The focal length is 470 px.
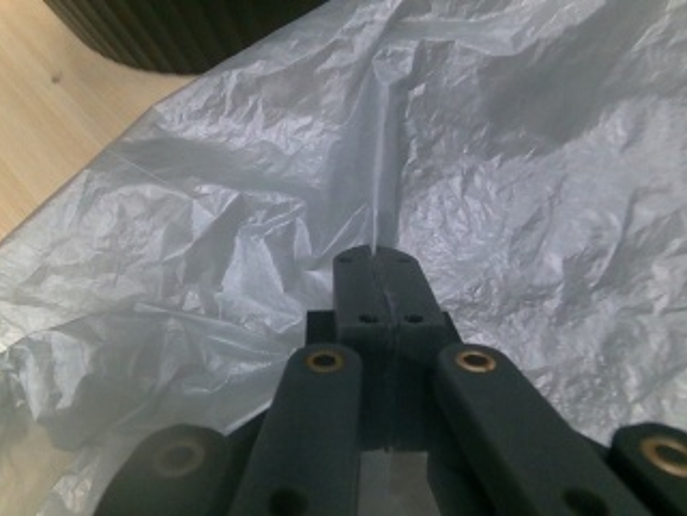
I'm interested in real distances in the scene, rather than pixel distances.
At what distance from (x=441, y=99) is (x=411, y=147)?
0.072ft

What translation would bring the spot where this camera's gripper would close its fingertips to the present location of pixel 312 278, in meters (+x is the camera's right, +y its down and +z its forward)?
(-0.016, 0.000, 0.042)

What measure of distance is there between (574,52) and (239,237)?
0.140m

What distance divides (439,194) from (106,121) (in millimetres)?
143

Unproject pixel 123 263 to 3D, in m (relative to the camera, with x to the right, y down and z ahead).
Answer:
(-0.078, 0.002, 0.162)

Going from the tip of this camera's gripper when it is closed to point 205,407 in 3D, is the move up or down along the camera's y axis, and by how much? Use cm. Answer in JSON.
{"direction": "down", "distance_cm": 3.7}

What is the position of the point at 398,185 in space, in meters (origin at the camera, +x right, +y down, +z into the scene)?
(0.019, -0.025, 0.164)

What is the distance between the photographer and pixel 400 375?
8.1 cm

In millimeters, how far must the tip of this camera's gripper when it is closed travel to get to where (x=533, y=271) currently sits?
64

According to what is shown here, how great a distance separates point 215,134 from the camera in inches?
6.96

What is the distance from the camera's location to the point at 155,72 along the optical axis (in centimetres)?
20.2

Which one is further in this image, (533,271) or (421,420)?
(533,271)

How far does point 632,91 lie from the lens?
171 mm

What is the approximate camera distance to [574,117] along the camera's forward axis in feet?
0.558

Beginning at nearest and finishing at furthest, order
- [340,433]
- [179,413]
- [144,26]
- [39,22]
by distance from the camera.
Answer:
1. [340,433]
2. [179,413]
3. [144,26]
4. [39,22]

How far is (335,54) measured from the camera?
0.587 ft

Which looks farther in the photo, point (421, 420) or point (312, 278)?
point (312, 278)

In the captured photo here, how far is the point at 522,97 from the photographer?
17.1 centimetres

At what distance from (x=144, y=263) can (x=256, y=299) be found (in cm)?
4.4

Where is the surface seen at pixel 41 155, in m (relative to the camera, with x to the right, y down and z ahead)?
(-0.129, -0.043, 0.194)

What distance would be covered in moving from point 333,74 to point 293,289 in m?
0.085

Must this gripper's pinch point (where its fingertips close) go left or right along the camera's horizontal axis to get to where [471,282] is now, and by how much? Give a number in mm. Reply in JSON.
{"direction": "right", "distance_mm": 34}

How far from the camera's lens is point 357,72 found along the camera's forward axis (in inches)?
6.93

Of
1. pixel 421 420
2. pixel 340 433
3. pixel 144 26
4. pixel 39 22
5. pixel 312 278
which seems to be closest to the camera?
pixel 340 433

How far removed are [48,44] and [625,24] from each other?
24.9 centimetres

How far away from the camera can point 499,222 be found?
15.9 cm

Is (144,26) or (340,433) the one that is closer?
(340,433)
